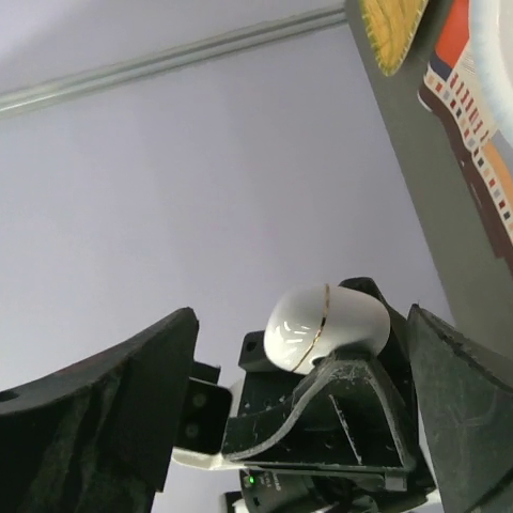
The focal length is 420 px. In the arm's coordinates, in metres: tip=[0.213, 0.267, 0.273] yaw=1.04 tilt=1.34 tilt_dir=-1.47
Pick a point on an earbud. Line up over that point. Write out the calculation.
Earbud: at (314, 321)
Spot straight below the gripper: (307, 315)
Offset right in the picture ≈ 0.003 m
Offset up in the picture ≈ -0.001 m
Picture right, in the arm's axes = (cos(yaw), sin(yaw)) = (cos(1.04), sin(1.04)) = (0.506, 0.862)
Picture up, in the arm's axes = (-sin(yaw), cos(yaw)) = (-0.862, 0.506)
Move = offset right × picture right + offset up × picture up = 0.003 × (0.506, 0.862) + (-0.001) × (-0.862, 0.506) = (0.002, 0.002) m
Target = tip + move = (0.213, 0.267) + (0.002, 0.002) = (0.215, 0.269) m
Distance to move = √(0.002² + 0.002²) = 0.003 m
Lined up already (within 0.02 m)? 0.003 < 0.02, so yes
